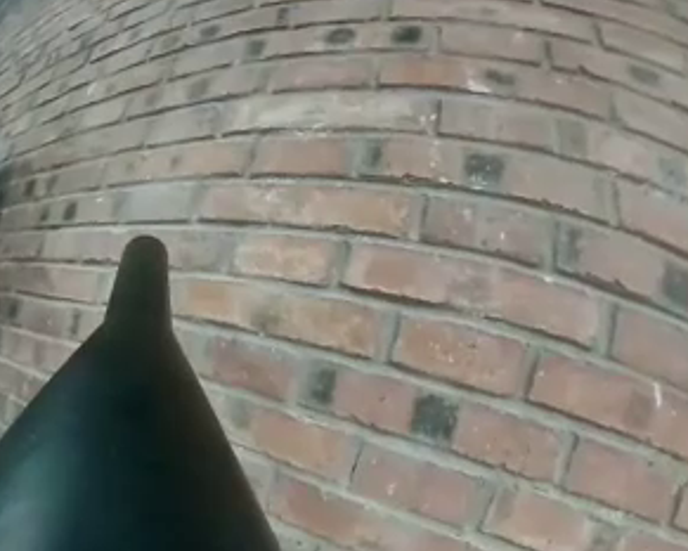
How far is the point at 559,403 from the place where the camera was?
28.6cm

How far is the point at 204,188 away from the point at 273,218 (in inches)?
4.08

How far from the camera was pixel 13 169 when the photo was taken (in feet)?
1.837

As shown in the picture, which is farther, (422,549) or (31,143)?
(31,143)

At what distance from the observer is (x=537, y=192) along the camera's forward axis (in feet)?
1.135

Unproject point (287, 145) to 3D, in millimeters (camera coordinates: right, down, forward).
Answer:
(-57, -145, 411)

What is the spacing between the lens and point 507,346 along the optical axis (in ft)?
1.010

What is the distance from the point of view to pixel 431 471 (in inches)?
11.11

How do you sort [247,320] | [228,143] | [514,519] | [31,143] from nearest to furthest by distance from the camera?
1. [514,519]
2. [247,320]
3. [228,143]
4. [31,143]

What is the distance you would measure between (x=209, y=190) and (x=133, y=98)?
25.7 cm

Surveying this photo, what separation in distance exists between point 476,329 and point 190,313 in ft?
0.935

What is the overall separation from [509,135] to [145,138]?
43.9 centimetres

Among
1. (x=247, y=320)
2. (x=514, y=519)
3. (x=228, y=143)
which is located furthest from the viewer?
(x=228, y=143)

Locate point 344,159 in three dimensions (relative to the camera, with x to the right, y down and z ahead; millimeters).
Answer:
(3, -119, 391)

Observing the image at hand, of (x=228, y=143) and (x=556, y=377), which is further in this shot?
(x=228, y=143)

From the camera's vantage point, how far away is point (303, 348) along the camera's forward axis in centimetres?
33.6

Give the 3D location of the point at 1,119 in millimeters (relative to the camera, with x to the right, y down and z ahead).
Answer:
(-762, -464, 645)

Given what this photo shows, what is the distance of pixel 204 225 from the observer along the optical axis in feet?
1.321

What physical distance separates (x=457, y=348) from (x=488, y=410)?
5.7 cm

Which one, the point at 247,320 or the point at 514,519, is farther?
the point at 247,320

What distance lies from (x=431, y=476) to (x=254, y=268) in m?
0.262

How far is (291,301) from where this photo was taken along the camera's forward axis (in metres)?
0.353

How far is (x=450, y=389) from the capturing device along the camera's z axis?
0.996ft
